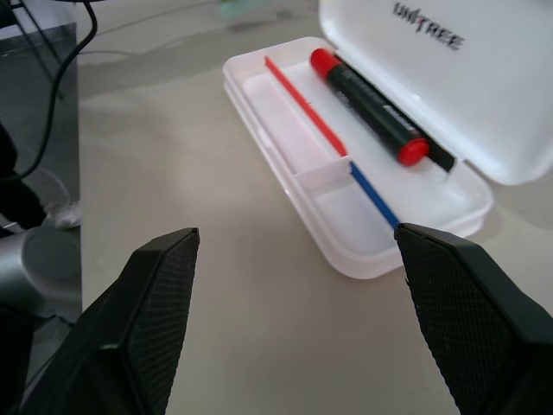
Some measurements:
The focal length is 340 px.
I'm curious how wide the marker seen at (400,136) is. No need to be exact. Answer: It measures about 2 cm.
